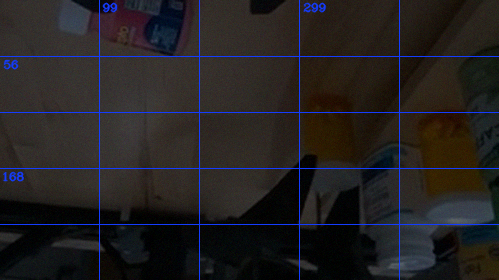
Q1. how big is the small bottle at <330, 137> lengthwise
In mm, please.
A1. 74

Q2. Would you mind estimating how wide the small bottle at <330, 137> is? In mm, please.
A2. 38

